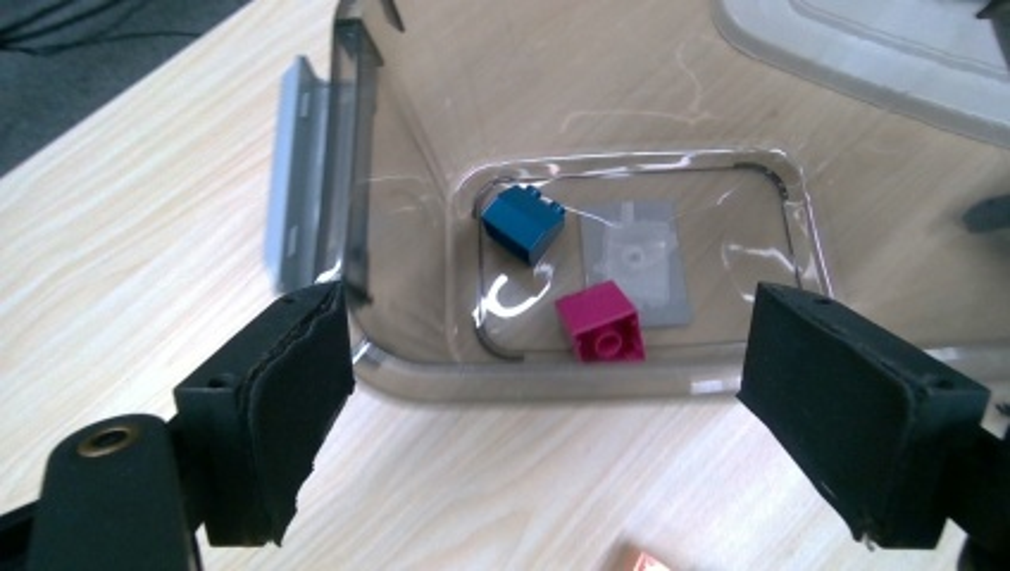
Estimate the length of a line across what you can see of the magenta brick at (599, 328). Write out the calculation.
Real span ≈ 3.2 cm
Opposite edges: (571, 338), (636, 316)
Apparent span = √((636 − 571)² + (338 − 316)²) = 69 px
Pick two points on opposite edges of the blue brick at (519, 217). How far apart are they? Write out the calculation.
Real span ≈ 3.4 cm
Opposite edges: (495, 200), (551, 240)
Apparent span = √((551 − 495)² + (240 − 200)²) = 69 px
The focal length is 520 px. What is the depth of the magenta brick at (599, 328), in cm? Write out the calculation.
Distance = focal length × real span / apparent span = 520 × 3.2 / 69 = 24.1 cm
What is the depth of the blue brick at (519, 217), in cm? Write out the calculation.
Distance = focal length × real span / apparent span = 520 × 3.4 / 69 = 25.6 cm
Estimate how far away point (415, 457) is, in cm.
25.6
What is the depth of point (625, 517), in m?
0.24
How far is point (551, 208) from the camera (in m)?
0.26
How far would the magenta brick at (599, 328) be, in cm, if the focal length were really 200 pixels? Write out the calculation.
Distance = focal length × real span / apparent span = 200 × 3.2 / 69 = 9.3 cm
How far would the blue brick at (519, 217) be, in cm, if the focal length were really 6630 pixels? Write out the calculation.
Distance = focal length × real span / apparent span = 6630 × 3.4 / 69 = 326.7 cm
